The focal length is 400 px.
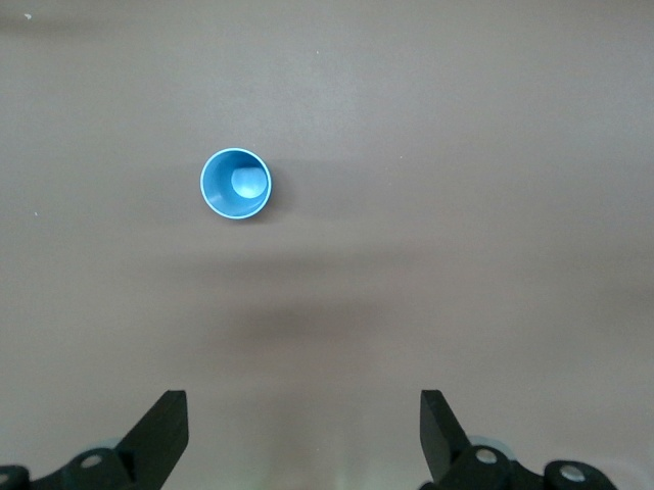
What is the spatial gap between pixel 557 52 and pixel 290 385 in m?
0.600

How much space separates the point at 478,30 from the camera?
50.7 cm

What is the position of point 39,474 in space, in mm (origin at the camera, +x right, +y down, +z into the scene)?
(-460, 356, 624)

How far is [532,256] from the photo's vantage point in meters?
0.582

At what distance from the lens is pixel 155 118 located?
0.513m

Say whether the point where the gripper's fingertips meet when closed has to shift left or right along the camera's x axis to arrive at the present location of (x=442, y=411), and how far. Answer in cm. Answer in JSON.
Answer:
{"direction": "right", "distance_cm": 4.7}

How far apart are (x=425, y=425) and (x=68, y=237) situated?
568mm

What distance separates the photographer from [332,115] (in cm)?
52.5

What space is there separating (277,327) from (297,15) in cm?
42.1

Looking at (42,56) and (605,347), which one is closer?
(42,56)

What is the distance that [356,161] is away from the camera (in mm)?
540

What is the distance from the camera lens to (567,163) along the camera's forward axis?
0.553 meters

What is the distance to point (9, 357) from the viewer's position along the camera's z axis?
22.71 inches

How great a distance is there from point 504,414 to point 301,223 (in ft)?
1.484

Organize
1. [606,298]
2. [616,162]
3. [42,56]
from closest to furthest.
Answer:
[42,56], [616,162], [606,298]

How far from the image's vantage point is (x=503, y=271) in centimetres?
58.5

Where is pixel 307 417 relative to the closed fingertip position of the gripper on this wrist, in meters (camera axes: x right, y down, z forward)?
(-0.026, 0.203, 0.459)

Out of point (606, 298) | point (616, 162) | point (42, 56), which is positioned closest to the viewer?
point (42, 56)

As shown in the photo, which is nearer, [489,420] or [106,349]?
[106,349]

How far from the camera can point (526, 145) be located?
544 mm

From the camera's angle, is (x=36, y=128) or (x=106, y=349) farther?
(x=106, y=349)

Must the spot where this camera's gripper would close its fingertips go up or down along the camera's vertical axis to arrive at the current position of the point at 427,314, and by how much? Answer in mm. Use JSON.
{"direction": "down", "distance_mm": 36}

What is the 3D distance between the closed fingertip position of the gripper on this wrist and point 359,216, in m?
0.411

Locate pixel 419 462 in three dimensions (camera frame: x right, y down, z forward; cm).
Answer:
(14.9, 35.6, 65.5)

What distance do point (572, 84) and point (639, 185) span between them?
0.589 ft

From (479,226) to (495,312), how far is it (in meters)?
0.138

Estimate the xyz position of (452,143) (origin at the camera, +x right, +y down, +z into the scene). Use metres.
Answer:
(0.167, -0.145, 0.540)
